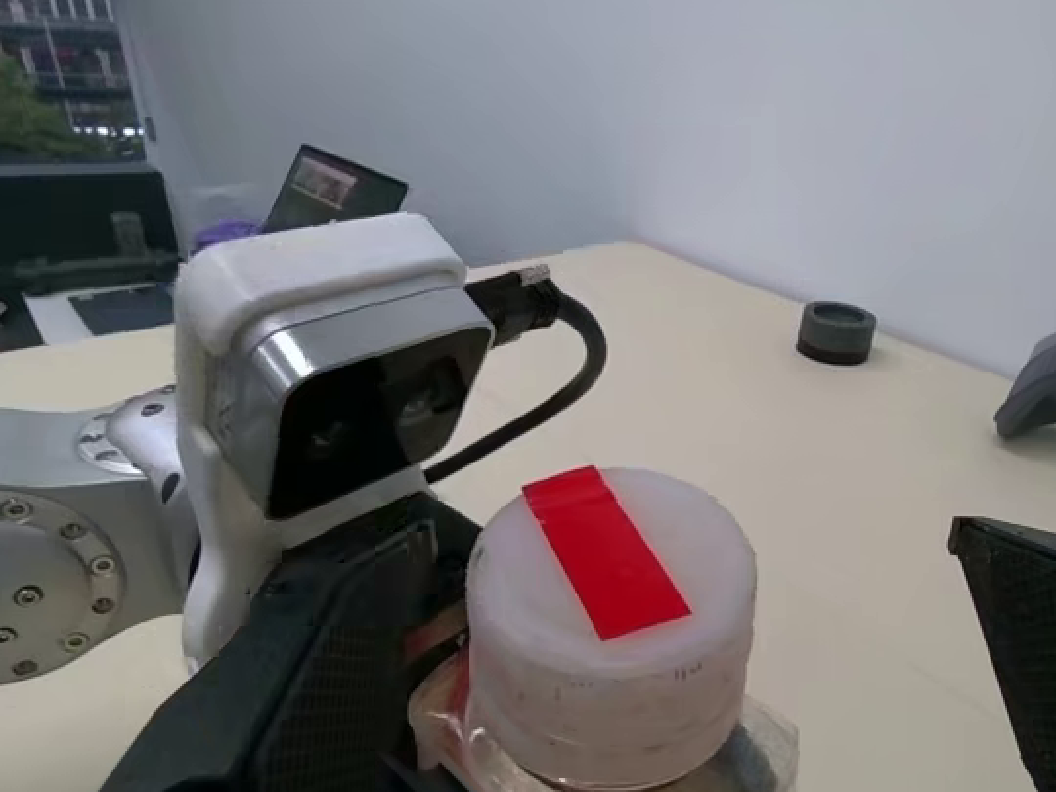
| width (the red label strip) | 1.2cm |
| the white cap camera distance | 9.3cm |
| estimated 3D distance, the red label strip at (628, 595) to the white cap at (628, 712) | 1.4cm |
